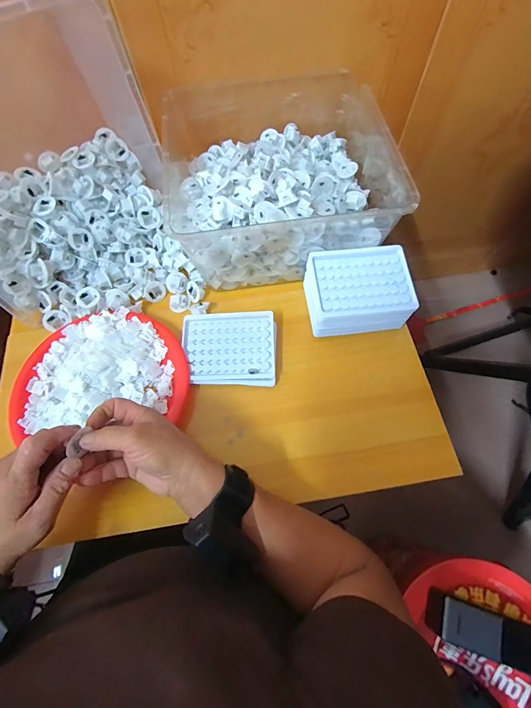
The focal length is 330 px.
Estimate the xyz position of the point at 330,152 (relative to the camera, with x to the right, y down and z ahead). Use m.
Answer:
(0.108, -0.337, 0.544)

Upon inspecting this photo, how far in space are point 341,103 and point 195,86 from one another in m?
0.24

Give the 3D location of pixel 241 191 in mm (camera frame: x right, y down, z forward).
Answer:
(-32, -214, 430)

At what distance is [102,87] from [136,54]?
0.07 meters

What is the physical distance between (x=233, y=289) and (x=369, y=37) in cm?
41.8

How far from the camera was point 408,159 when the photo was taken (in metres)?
0.68

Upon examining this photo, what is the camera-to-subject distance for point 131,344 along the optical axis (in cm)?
45.8

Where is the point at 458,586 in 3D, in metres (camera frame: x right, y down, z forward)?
(0.289, 0.347, 0.486)

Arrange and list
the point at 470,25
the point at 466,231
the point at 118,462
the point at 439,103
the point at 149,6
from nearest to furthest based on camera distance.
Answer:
the point at 118,462
the point at 149,6
the point at 470,25
the point at 439,103
the point at 466,231

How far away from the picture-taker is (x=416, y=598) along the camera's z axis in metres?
0.48

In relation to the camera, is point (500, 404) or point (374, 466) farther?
point (500, 404)

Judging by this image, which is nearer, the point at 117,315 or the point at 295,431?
the point at 295,431

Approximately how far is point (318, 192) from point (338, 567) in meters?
0.45

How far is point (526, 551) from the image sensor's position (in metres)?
0.81

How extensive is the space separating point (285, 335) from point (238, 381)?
10.1 cm

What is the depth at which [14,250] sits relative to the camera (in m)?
0.46

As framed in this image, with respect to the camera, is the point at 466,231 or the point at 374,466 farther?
the point at 466,231

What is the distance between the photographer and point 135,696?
188 millimetres

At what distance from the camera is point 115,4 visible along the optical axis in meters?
0.41

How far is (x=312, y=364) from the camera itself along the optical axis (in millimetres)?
467

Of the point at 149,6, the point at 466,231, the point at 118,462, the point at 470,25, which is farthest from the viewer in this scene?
the point at 466,231

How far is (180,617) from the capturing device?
23.3 centimetres

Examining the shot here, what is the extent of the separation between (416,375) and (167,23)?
0.58 meters
